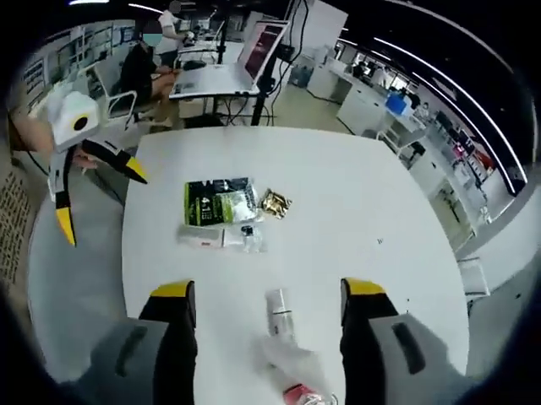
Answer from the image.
Prompt: Does the gap between the lens and the tube located at column 281, row 322 exceed 10 cm?
A) Yes B) No
Response: A

Prompt: Find the distance between the tube located at column 281, row 322 and the laptop stand located at column 262, row 51.
A) 66.9 cm B) 138.5 cm C) 96.3 cm
Response: A

Prompt: ok so the surface at column 130, row 133 and the laptop stand located at column 262, row 51, which one is further away from the camera in this shot
A) the laptop stand located at column 262, row 51 B) the surface at column 130, row 133
Response: B

